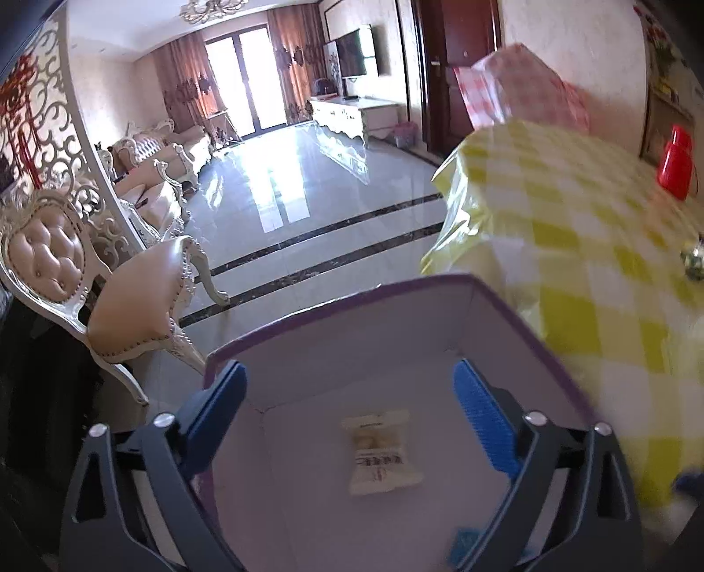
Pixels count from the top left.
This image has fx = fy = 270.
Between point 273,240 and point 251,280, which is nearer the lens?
Point 251,280.
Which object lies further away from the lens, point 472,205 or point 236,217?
Point 236,217.
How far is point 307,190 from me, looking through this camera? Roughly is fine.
7 ft.
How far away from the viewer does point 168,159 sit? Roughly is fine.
7 ft.
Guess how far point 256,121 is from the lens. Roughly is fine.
13 ft.
